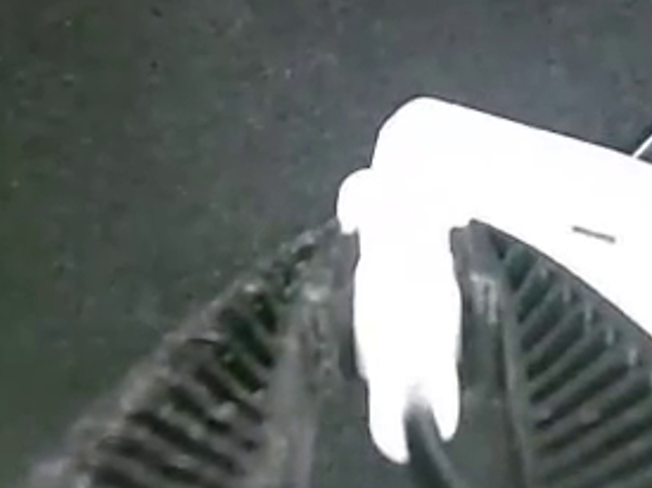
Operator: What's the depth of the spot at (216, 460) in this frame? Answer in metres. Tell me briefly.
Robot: The spot at (216, 460) is at a depth of 0.096m.
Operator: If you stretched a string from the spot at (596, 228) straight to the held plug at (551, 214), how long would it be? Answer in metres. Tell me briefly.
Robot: The 3D distance between the spot at (596, 228) and the held plug at (551, 214) comes to 0.006m.
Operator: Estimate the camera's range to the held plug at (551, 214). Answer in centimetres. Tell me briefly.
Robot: The camera sees the held plug at (551, 214) at a depth of 13.4cm.
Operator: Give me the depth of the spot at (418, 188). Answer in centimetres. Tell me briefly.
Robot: The estimated depth of the spot at (418, 188) from the camera is 13.4cm.
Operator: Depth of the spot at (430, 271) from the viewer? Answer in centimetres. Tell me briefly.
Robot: Looking through the camera, the spot at (430, 271) is about 12.4cm away.
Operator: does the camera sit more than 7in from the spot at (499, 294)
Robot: no
